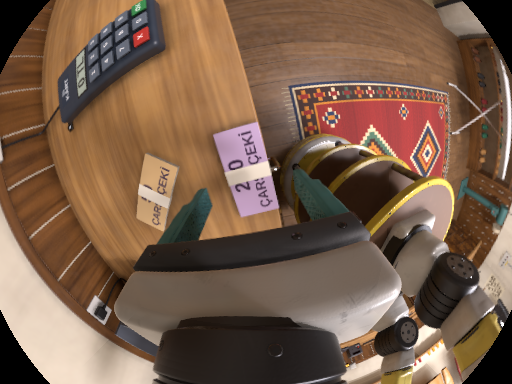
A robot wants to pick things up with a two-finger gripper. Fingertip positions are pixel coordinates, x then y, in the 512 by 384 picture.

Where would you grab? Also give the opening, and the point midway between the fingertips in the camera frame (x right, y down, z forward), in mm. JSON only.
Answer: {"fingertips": [[137, 186], [175, 203]], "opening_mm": 90, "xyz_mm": [-194, 5, 287]}

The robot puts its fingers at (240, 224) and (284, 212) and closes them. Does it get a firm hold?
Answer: No

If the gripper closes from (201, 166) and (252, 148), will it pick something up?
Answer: No

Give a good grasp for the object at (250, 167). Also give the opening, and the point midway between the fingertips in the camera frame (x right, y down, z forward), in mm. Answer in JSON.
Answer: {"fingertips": [[222, 178], [275, 164]], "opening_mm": 90, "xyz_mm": [-13, -33, 275]}

